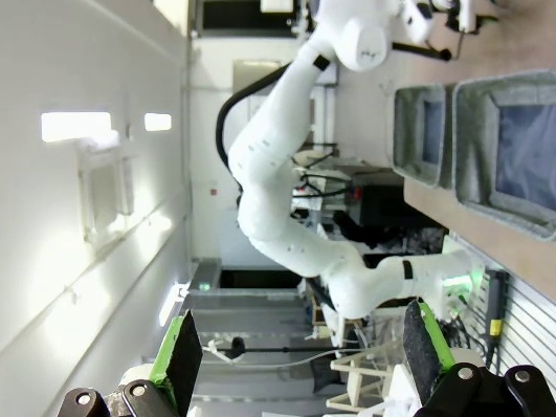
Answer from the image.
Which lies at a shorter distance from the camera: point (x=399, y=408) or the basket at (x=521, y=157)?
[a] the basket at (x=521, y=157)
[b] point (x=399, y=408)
a
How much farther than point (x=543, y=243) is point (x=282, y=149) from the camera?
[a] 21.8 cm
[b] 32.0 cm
a
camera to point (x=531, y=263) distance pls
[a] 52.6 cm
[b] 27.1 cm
a
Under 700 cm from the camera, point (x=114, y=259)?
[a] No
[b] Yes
b
